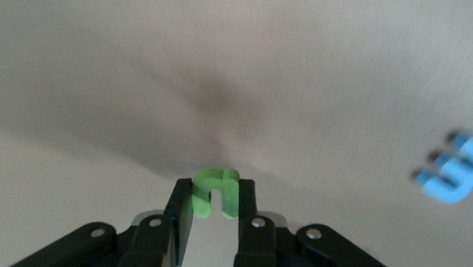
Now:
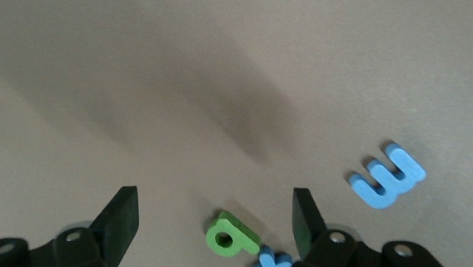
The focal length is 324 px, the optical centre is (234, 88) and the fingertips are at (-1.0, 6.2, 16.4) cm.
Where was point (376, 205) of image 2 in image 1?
[449, 201]
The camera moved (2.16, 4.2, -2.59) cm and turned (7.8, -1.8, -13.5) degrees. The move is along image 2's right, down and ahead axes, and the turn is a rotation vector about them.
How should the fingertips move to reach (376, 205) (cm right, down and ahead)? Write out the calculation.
Match in image 1: (449, 201)
Lens distortion: small
Without the rotation = (449, 201) rotated by (-7.8, 1.8, 13.5) degrees = (439, 310)
Disparity in y = 310 − 205 = 105 px
Pixels from centre = 310 − 88 = 222 px
Depth = (focal length × move down − pixels from centre × move ahead) ÷ disparity = (324 × 4.2 − 222 × (-2.59)) ÷ 105 = (1360.8 − (-574.98)) ÷ 105 = 1935.78 ÷ 105 = 18.4 cm
Right of the camera = (x − centre x) × depth ÷ focal length = (376 − 234) × 18.4 ÷ 324 = 8.1 cm
Down from the camera = (y − centre y) × depth ÷ focal length = (205 − 88) × 18.4 ÷ 324 = 6.6 cm
Offset = (right, down, depth) − fingertips = (8.1, 6.6, 18.4) − (-1.0, 6.2, 16.4) = (9.1, 0.4, 2.0) cm
If I closed now, would that point be between the fingertips? no
